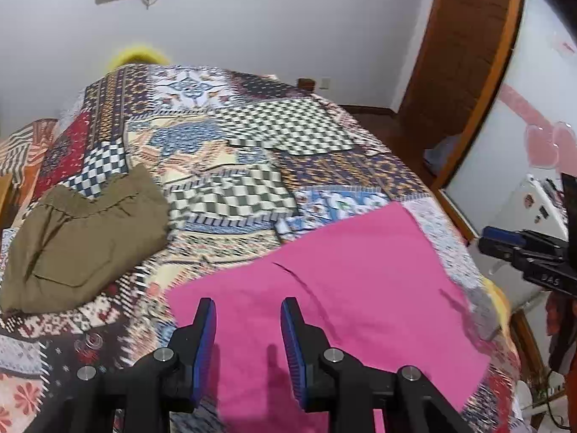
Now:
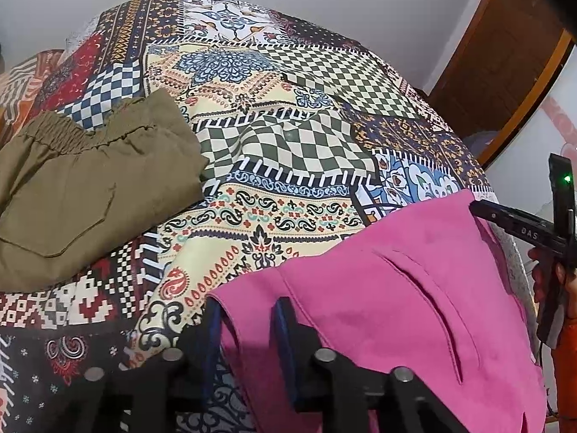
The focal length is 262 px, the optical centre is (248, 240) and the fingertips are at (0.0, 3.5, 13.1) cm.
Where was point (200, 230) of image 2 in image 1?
[166, 261]
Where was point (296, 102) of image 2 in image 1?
[237, 162]
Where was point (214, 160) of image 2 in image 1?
[178, 215]
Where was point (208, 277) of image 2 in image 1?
[171, 286]
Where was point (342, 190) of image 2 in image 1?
[265, 225]
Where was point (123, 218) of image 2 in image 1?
[121, 259]
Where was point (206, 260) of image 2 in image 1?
[170, 277]
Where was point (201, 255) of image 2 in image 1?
[167, 274]
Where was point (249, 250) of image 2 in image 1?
[197, 270]
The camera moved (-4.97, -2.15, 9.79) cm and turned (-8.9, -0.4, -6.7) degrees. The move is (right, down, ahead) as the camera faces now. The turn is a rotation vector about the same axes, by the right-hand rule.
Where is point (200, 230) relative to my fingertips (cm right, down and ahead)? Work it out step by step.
Same point in image 1: (166, 261)
Lens distortion: too large to triangulate
Estimated depth ≈ 14.1 cm
Right of the camera = (x − centre x) × depth / focal length = (200 − 248) × 14.1 / 262 = -2.6 cm
Down from the camera = (y − centre y) × depth / focal length = (230 − 240) × 14.1 / 262 = -0.5 cm
From the fingertips = (right, down, depth) − fingertips = (-2.6, -0.5, 14.1) − (0.0, 3.5, 13.1) = (-2.6, -4.0, 1.0) cm
Between the fingers? no
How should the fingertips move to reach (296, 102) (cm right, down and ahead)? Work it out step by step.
Same point in image 1: (237, 162)
Lens distortion: too large to triangulate
Estimated depth ≈ 25.0 cm
Right of the camera ≈ 5.2 cm
Down from the camera ≈ -14.8 cm
From the fingertips = (right, down, depth) − fingertips = (5.2, -14.8, 25.0) − (0.0, 3.5, 13.1) = (5.2, -18.3, 11.9) cm
Between the fingers? no
